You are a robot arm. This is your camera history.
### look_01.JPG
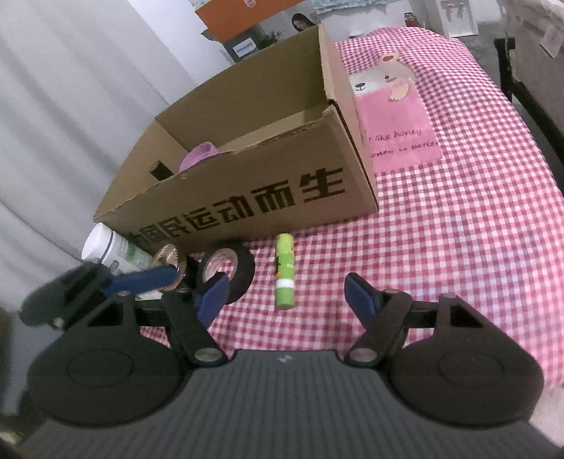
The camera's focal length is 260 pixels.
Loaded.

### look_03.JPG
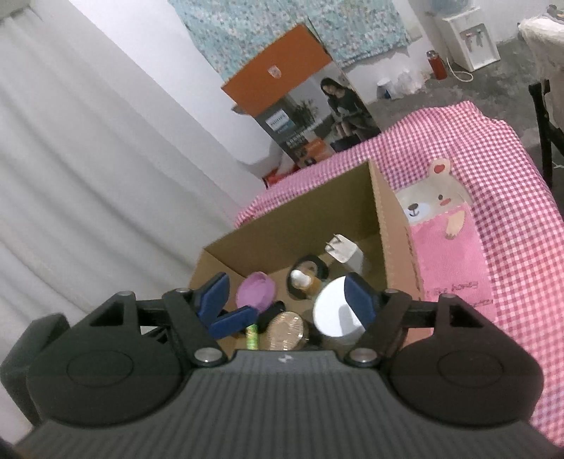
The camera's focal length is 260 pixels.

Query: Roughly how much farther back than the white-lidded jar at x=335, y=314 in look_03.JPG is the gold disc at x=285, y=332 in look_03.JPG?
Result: 106 mm.
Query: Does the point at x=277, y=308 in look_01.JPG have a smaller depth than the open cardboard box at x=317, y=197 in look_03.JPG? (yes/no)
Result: Yes.
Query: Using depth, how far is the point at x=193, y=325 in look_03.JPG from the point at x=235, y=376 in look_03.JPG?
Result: 26 mm.
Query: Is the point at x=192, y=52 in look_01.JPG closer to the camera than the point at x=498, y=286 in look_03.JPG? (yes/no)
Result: No.
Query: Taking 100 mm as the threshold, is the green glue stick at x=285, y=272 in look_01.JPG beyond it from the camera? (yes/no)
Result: Yes.
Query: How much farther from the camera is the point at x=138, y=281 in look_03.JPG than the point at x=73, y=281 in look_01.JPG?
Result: 1002 mm.
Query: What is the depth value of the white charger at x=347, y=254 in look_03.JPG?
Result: 302 mm.
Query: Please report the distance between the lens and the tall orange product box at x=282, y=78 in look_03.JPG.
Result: 986 mm.
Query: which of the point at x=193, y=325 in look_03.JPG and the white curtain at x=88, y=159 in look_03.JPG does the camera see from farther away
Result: The white curtain at x=88, y=159 in look_03.JPG.
